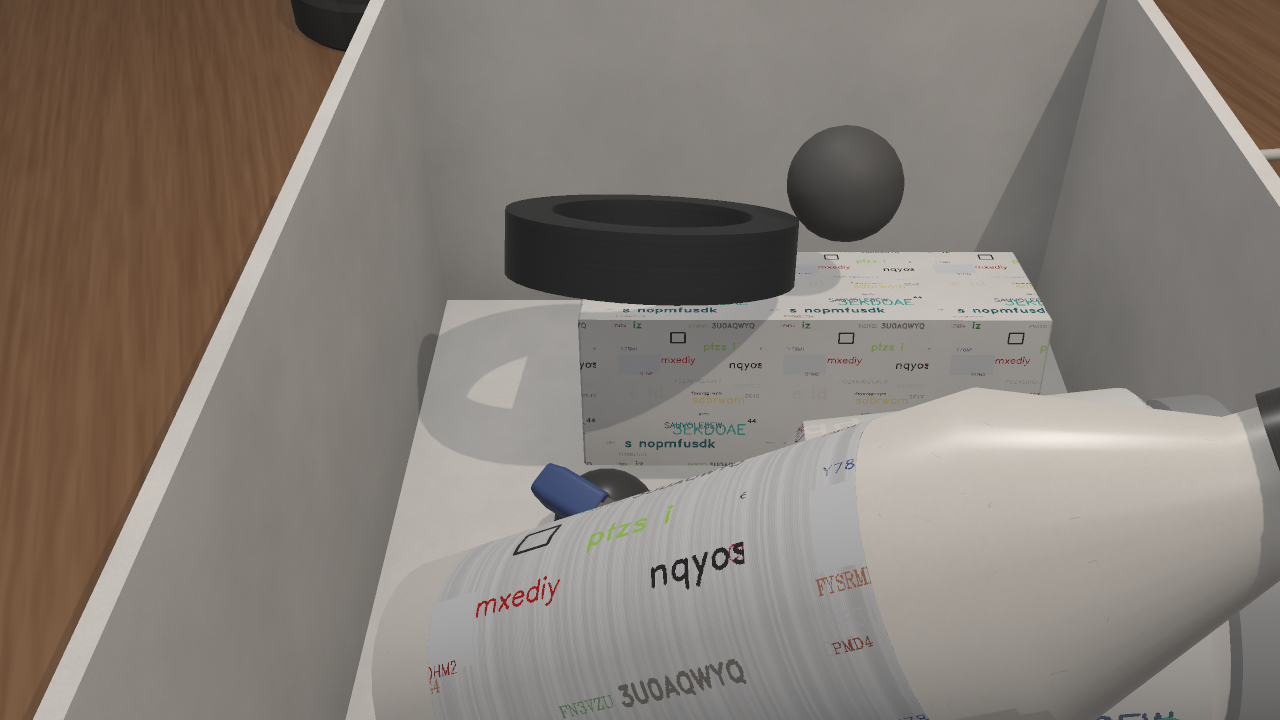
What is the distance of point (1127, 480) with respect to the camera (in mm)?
178

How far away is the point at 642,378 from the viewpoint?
18.44 inches

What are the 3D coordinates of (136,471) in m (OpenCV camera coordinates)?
(-0.215, 0.048, 0.512)

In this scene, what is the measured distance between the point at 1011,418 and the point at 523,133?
14.83 inches

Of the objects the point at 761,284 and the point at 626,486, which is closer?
the point at 761,284

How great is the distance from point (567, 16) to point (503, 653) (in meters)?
0.339

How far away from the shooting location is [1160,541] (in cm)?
17.5

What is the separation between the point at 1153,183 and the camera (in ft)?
1.438

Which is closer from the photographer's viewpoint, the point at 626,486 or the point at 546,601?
the point at 546,601

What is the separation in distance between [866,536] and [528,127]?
0.377 metres

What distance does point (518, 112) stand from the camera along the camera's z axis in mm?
526

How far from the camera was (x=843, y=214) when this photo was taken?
1.399 ft

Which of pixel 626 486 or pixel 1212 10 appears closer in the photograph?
pixel 626 486

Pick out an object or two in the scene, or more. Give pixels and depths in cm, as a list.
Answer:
- ball [845, 183]: 42.2 cm

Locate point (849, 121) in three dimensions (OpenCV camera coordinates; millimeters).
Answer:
(92, -104, 525)

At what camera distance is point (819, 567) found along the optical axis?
19.0 cm

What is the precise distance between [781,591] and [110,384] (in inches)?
17.80

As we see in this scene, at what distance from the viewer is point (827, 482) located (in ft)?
0.646
